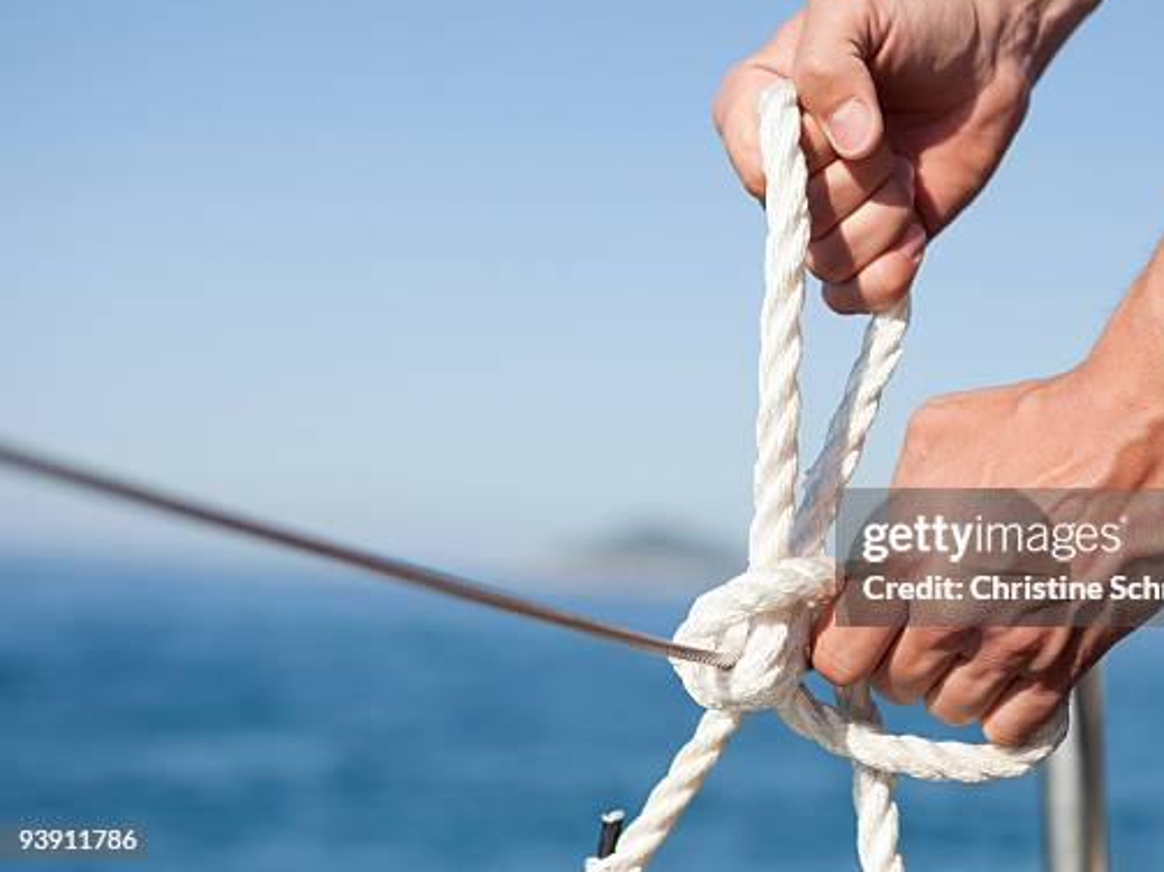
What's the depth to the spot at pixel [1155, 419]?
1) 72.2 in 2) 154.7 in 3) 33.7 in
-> 3
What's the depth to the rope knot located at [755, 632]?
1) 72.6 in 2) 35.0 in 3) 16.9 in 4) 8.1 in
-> 2
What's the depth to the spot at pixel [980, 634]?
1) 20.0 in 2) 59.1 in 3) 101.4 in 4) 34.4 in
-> 4
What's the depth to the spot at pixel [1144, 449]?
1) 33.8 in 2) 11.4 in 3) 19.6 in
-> 1
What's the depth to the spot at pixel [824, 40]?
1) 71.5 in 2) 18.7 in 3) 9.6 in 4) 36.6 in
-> 4
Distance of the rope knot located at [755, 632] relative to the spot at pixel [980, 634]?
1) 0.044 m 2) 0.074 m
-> 2
